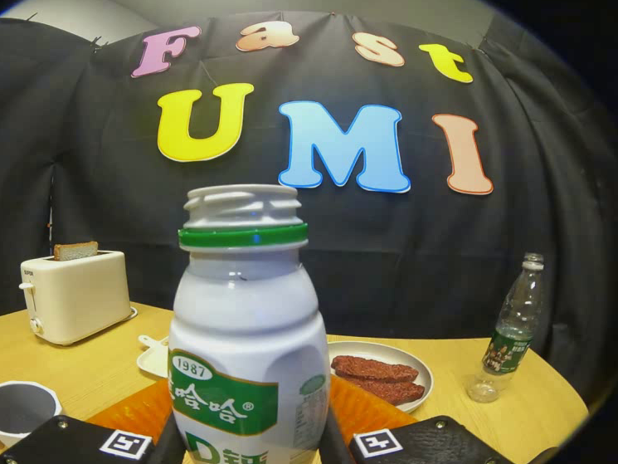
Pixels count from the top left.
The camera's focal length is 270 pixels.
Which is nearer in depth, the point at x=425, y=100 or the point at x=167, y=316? point at x=167, y=316
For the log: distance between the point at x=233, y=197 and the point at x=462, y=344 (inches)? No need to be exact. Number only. 23
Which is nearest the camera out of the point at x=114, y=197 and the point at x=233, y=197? point at x=233, y=197
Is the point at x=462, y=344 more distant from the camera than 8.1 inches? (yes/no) Yes
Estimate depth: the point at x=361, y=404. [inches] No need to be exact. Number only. 4
